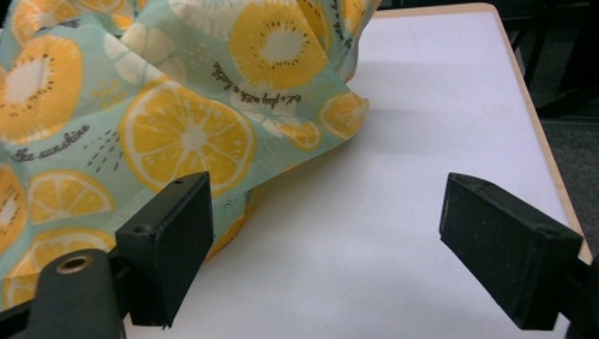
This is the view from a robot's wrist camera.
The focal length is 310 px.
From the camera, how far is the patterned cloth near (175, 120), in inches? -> 5.1 in or so.
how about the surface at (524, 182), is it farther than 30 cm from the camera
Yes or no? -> no
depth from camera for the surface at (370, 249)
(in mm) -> Around 164 mm.
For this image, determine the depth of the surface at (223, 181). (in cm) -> About 14.4 cm from the camera.
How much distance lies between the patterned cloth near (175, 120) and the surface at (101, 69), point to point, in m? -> I get 0.035 m.
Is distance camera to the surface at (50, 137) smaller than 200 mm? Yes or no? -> yes
